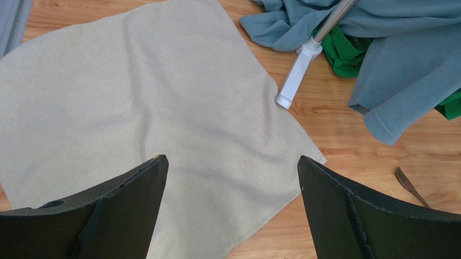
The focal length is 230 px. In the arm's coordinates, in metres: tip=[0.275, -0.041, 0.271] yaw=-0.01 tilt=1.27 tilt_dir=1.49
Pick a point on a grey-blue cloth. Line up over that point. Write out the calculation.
Grey-blue cloth: at (408, 77)
Spot straight below the gripper: (195, 200)
Error right in the image ≈ 0.294 m
Error up in the image ≈ 0.175 m
Image right, in the arm's axes = (cos(yaw), sin(yaw)) = (cos(-0.01), sin(-0.01)) = (1.000, -0.010)
Image up, in the arm's axes = (-sin(yaw), cos(yaw)) = (0.010, 1.000)
Move = error right × image right + error up × image up = 0.294 × (1.000, -0.010) + 0.175 × (0.010, 1.000) = (0.296, 0.172) m
New position = tip + move = (0.275, -0.041) + (0.296, 0.172) = (0.571, 0.131) m
Distance to move = √(0.296² + 0.172²) = 0.342 m
Lined up to begin with (within 0.02 m)? 0.342 ≥ 0.02, so no
